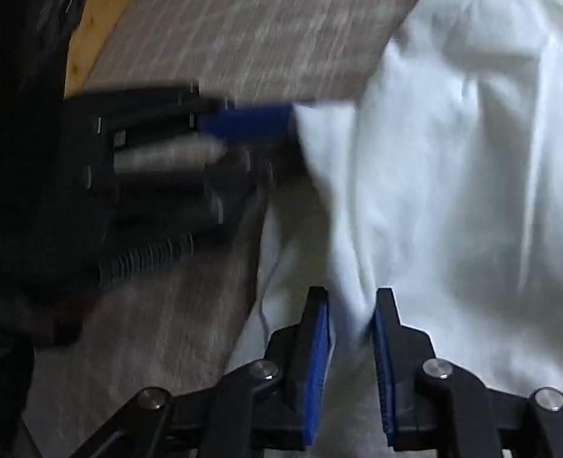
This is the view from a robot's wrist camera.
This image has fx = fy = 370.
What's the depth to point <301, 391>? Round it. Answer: It's about 8 cm away.
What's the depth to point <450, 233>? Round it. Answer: It's about 14 cm away.
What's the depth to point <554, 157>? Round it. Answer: It's about 12 cm away.
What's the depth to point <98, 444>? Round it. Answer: It's about 6 cm away.
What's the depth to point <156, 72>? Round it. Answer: It's about 37 cm away.
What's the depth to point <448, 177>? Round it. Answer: It's about 15 cm away.
